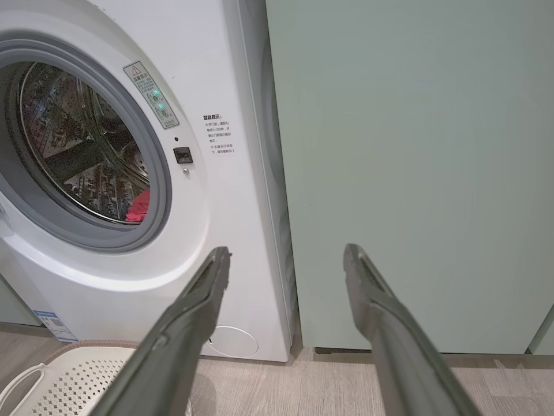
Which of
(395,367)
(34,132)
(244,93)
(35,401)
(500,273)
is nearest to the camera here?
(395,367)

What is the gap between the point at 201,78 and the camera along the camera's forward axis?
12.32 inches

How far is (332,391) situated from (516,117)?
55.5cm

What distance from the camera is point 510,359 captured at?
561mm

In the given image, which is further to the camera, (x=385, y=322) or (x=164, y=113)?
(x=164, y=113)

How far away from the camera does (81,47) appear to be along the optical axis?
33.1 cm

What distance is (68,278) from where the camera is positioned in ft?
1.809

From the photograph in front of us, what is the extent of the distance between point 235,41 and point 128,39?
0.126 metres

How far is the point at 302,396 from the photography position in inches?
21.77

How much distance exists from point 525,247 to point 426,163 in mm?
200

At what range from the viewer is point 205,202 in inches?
16.50

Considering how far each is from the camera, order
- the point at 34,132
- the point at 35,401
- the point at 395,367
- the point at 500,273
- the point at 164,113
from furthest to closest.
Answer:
the point at 34,132 > the point at 35,401 > the point at 500,273 > the point at 164,113 > the point at 395,367

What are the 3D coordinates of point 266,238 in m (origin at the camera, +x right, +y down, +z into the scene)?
(-0.015, 0.047, 0.424)

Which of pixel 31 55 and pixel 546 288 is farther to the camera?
pixel 546 288

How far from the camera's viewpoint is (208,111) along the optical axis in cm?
33.0

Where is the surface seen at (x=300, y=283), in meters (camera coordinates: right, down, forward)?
(0.039, 0.126, 0.464)

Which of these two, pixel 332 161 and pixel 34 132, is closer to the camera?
pixel 332 161

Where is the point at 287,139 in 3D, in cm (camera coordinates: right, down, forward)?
(1.3, -8.2, 34.1)

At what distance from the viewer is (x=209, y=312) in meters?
0.081

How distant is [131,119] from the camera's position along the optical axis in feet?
1.205

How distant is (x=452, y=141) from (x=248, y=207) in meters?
0.265

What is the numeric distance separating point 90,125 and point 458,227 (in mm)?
827

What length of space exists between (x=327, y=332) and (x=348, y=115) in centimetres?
39.4
